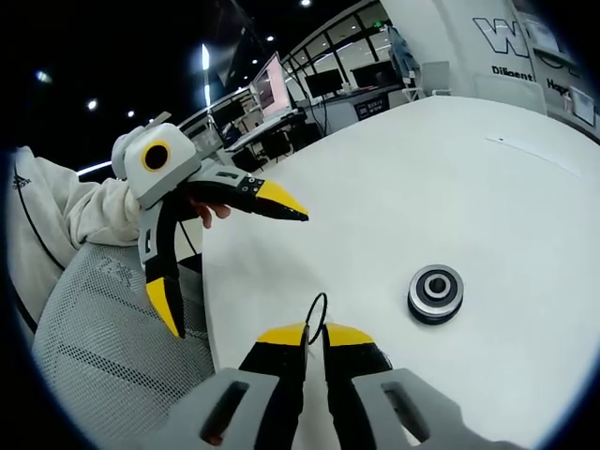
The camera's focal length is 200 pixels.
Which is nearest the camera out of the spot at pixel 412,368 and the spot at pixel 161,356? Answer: The spot at pixel 412,368.
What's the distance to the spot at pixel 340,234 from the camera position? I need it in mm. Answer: 226 mm.
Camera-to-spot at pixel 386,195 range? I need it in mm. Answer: 246 mm.
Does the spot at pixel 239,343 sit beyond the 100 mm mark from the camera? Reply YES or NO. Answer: YES.
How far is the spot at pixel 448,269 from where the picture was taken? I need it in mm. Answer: 119 mm.
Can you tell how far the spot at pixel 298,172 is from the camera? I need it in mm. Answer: 434 mm.
